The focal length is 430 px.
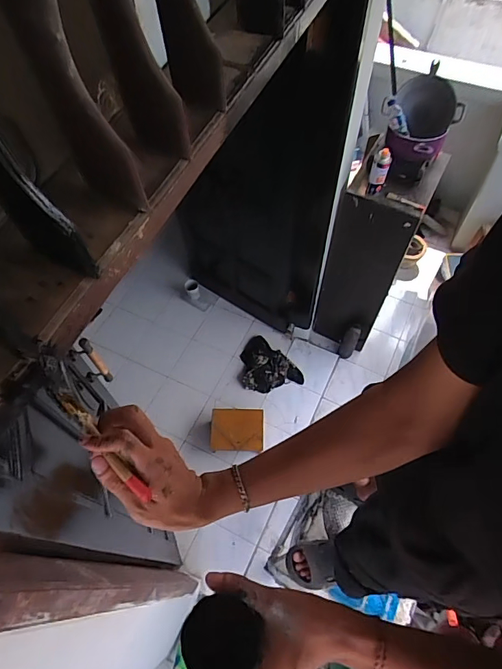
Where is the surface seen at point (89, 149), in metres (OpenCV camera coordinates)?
(-0.169, -0.193, 0.447)

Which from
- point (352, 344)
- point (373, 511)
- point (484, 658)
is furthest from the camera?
point (352, 344)

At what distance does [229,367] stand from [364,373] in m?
0.769

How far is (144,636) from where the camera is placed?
188.5 centimetres

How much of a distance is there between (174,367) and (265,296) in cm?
68.3

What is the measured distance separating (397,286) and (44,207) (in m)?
2.512

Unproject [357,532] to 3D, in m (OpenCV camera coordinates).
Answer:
(0.159, 0.297, 0.641)

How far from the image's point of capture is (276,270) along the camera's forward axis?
224.9 centimetres

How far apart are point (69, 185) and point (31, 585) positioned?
523mm

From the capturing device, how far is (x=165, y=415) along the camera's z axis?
2.367m

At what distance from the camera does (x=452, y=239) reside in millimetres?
2459

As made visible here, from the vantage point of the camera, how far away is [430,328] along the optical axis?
82.64 inches

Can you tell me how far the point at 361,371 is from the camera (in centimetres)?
239.8

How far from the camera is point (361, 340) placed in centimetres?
233.1

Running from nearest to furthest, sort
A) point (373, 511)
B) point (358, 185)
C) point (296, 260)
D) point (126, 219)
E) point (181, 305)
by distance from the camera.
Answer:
point (126, 219) → point (373, 511) → point (358, 185) → point (296, 260) → point (181, 305)

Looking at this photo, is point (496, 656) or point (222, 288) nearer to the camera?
point (496, 656)

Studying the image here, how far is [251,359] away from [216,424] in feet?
1.512

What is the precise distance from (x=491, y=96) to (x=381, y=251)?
0.764 m

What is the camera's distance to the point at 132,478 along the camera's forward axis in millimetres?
387

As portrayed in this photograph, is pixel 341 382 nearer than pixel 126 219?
No

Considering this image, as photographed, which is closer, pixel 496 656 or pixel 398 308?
pixel 496 656

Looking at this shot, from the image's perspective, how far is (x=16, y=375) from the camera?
0.401 meters

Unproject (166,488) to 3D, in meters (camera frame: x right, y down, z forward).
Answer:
(-0.079, 0.144, 0.399)
